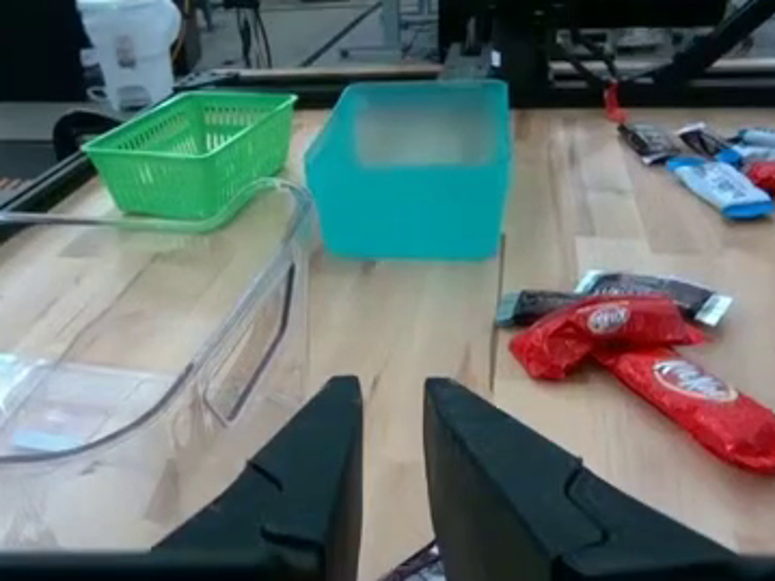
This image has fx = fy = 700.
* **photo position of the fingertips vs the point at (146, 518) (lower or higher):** Higher.
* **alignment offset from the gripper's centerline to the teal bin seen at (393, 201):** 0.027 m to the right, then 0.041 m down.
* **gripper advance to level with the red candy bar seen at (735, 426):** 0.142 m.
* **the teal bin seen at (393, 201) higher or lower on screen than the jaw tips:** Higher.
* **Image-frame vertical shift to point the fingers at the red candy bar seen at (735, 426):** Down.
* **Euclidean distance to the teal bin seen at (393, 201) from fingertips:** 0.318 m.
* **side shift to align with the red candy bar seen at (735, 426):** 0.149 m to the right.
